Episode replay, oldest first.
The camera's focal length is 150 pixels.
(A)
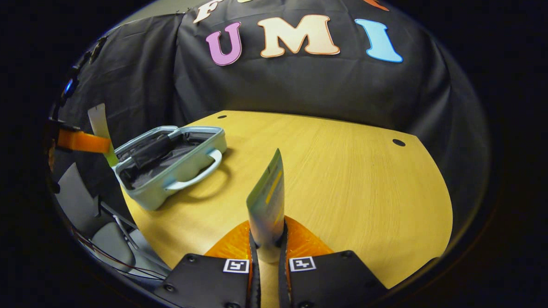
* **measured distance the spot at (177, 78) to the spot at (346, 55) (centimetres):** 110.4
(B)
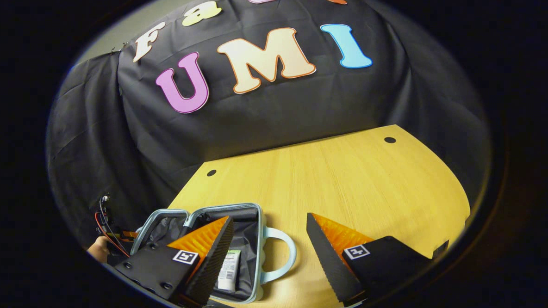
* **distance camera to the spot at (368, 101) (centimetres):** 57.7
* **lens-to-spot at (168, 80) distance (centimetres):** 50.3
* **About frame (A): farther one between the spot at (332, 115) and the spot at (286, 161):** spot at (332, 115)
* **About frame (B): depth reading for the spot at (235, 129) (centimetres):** 66.8
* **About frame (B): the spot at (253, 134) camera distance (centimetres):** 68.4
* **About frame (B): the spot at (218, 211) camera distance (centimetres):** 37.1
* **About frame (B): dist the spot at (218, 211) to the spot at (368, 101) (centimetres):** 82.5
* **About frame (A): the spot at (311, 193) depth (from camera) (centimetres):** 28.3
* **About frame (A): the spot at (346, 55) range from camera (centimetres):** 44.3
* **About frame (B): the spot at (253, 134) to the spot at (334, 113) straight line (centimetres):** 39.8
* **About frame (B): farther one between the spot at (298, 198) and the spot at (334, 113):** spot at (334, 113)
